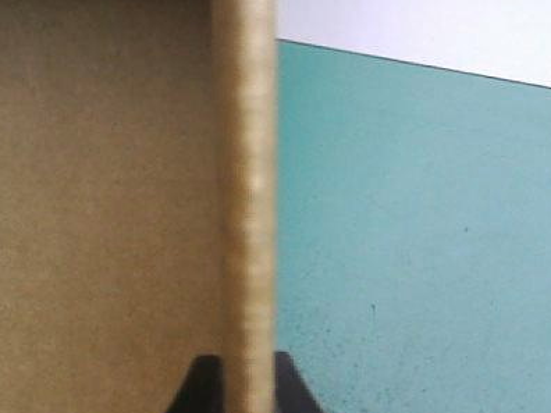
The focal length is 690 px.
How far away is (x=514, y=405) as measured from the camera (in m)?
0.427

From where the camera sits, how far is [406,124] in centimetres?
53.8

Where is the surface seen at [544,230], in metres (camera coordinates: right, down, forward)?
(0.183, 0.016, 0.485)

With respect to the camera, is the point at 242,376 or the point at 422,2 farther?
the point at 422,2

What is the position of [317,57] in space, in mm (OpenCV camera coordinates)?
(35, -124, 580)

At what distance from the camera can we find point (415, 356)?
44.6cm

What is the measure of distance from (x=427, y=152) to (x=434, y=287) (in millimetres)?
110

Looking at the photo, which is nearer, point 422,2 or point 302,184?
point 302,184

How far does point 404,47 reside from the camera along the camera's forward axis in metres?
0.578

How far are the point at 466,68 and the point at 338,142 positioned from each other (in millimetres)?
121

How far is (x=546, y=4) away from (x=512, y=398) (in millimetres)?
332

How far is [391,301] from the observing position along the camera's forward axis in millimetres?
466

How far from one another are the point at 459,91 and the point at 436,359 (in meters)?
0.219

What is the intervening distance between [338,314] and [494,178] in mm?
154

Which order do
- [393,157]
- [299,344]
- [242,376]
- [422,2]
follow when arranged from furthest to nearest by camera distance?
[422,2]
[393,157]
[299,344]
[242,376]

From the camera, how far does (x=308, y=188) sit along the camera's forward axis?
51.6 centimetres

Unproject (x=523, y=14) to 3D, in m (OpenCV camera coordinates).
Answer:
(0.202, -0.156, 0.584)

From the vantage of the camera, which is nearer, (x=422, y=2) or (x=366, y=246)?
(x=366, y=246)

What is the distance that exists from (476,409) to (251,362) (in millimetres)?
387

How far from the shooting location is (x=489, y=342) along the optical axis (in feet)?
1.469

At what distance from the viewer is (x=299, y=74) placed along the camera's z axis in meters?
0.572

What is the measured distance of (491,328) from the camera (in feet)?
1.484

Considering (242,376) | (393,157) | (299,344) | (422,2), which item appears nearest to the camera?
(242,376)
